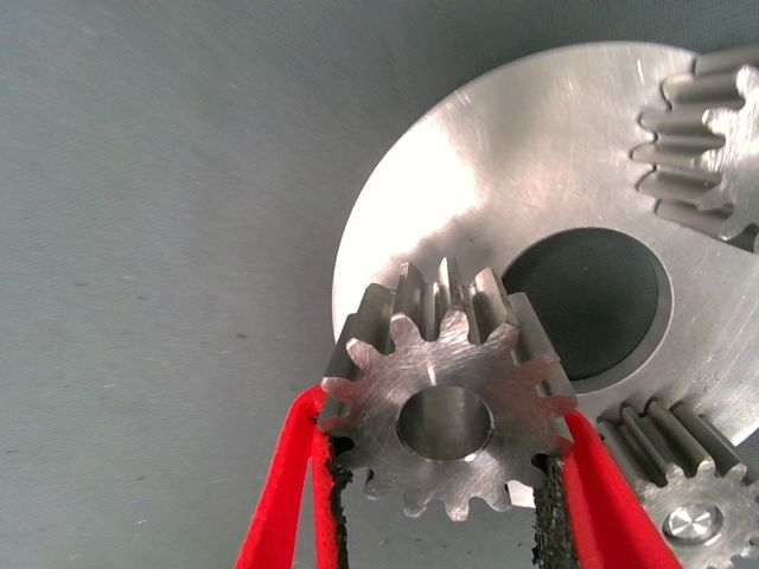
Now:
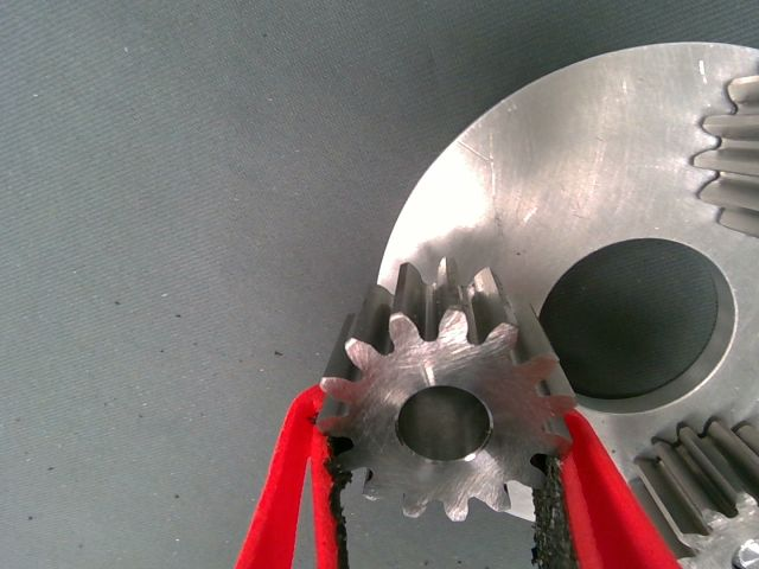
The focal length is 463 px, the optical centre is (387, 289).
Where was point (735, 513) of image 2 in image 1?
[665, 483]
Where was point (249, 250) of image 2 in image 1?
[212, 234]
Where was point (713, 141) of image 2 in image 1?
[650, 136]
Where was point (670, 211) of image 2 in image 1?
[612, 202]
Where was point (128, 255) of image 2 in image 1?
[90, 237]
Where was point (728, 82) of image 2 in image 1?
[663, 81]
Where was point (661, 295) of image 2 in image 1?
[606, 282]
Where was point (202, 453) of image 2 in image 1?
[165, 435]
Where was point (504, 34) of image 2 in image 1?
[458, 29]
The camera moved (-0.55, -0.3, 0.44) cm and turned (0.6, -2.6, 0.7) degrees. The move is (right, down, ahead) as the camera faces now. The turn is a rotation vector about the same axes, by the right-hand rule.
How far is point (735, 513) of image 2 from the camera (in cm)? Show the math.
Same point in image 1: (665, 483)
Lens distortion: small
With the camera's turn undone = (665, 483) rotated by (-0.6, 2.6, -0.7) degrees = (698, 491)
Shift in x = 698 − 735 = -37 px
Pixels from centre = 698 − 387 = 311 px
Depth = (focal length × move right − pixels from centre × move ahead) / shift = (463 × (-0.55) − 311 × 0.44) / (-37) = (-254.65 − 136.84) / (-37) = -391.49 / (-37) = 10.6 cm
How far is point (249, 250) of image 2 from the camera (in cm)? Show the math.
Same point in image 1: (212, 234)
Lens distortion: small
With the camera's turn undone = (212, 234) rotated by (-0.6, 2.6, -0.7) degrees = (235, 242)
Shift in x = 235 − 249 = -14 px
Pixels from centre = 235 − 387 = -152 px
Depth = (focal length × move right − pixels from centre × move ahead) / shift = (463 × (-0.55) − (-152) × 0.44) / (-14) = (-254.65 − (-66.88)) / (-14) = -187.77 / (-14) = 13.4 cm
